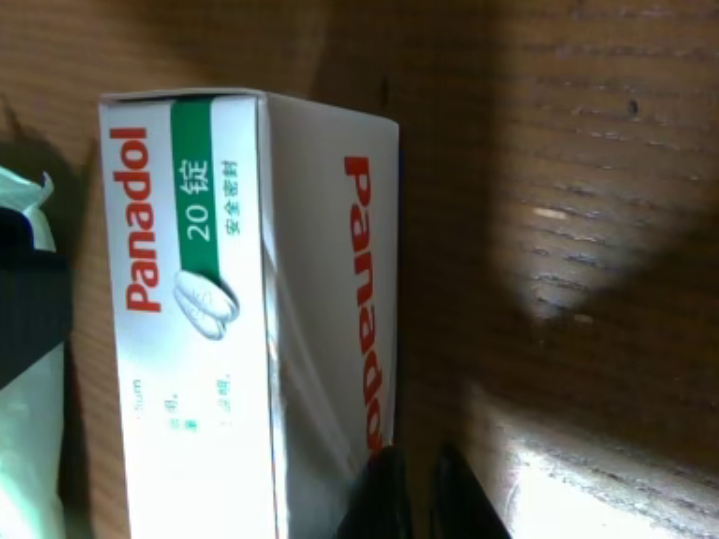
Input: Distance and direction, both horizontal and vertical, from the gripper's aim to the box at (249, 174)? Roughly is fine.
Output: 2 centimetres left and 5 centimetres up.
